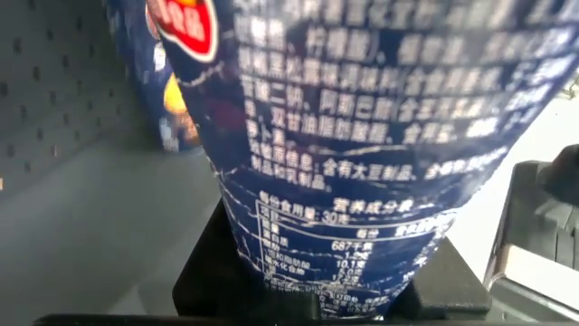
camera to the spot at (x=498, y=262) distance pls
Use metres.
0.342m

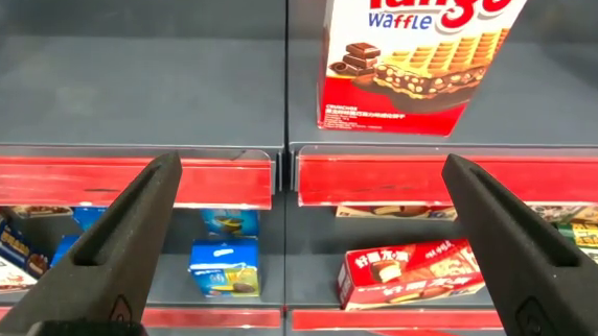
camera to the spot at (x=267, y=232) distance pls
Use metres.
0.620m

